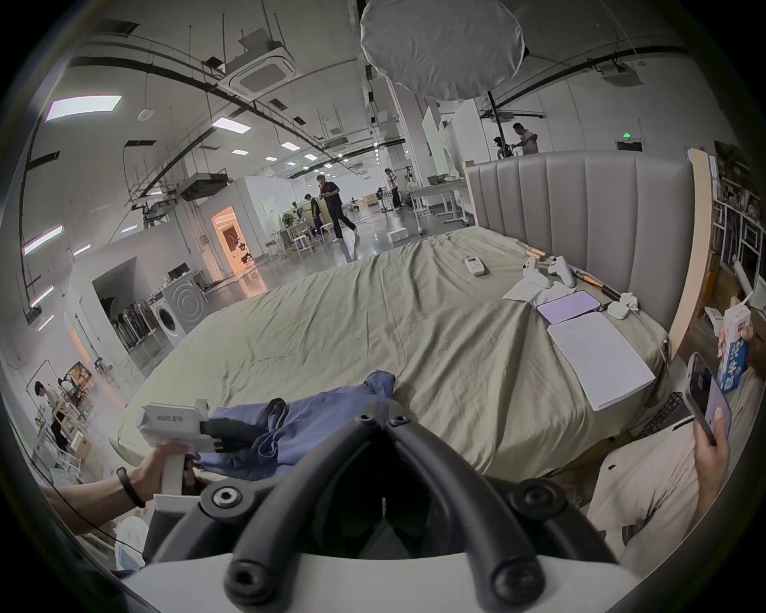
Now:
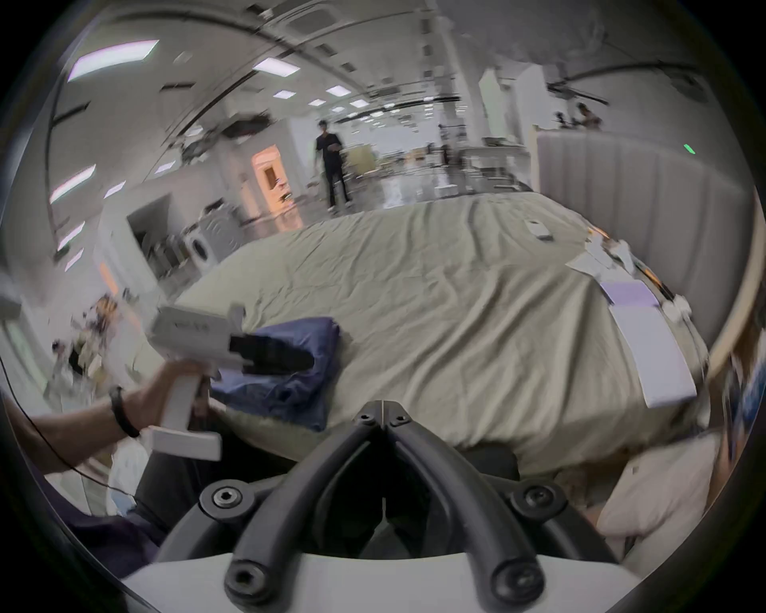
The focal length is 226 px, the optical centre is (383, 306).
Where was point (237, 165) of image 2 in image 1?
[197, 227]
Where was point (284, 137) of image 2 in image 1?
[241, 196]
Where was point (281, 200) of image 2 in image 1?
[243, 261]
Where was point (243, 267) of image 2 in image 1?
[209, 339]
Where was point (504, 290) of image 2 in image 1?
[440, 337]
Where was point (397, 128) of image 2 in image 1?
[348, 177]
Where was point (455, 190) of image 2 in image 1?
[405, 233]
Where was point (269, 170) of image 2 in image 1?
[229, 230]
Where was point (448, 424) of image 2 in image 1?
hidden
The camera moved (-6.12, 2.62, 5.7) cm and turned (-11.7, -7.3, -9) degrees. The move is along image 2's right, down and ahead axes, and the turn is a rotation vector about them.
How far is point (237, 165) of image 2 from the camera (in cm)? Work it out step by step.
Same point in image 1: (197, 227)
Lens distortion: too large to triangulate
Depth by eye ≈ 551.4 cm
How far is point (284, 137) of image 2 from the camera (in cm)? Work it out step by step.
Same point in image 1: (241, 196)
Lens distortion: too large to triangulate
Depth by eye ≈ 519.9 cm
